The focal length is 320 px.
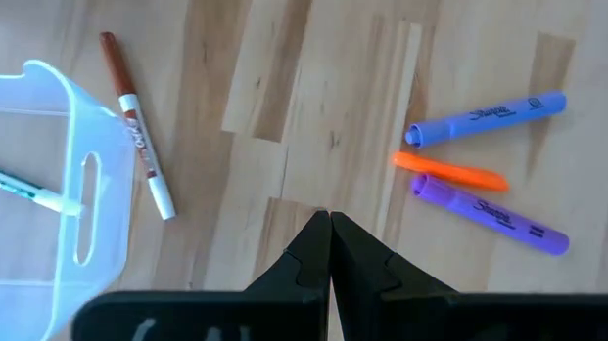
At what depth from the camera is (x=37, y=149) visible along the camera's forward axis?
0.219 metres

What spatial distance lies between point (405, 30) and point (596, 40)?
160mm

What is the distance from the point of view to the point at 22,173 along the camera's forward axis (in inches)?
8.55

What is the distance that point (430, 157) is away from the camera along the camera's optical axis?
24.0cm

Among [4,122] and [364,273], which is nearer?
[364,273]

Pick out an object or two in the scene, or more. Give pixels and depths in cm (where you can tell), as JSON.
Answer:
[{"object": "clear bin", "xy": [43, 210]}, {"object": "brown-capped marker", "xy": [137, 127], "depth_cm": 22.0}, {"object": "orange marker", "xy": [451, 171], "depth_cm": 23.2}]

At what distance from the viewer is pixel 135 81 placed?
228 millimetres

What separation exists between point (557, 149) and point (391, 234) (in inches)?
5.96

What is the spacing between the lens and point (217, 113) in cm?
23.1

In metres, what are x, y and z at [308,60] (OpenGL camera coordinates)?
(0.004, 0.083, -0.238)

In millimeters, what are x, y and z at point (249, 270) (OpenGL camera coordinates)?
(-39, -72, -227)

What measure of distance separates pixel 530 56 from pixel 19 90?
35.8 centimetres

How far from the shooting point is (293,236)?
0.230m

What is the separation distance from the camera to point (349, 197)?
0.235 m

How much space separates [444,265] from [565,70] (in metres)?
0.185

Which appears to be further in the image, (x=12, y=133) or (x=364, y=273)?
(x=12, y=133)

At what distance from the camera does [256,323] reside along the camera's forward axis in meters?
0.035
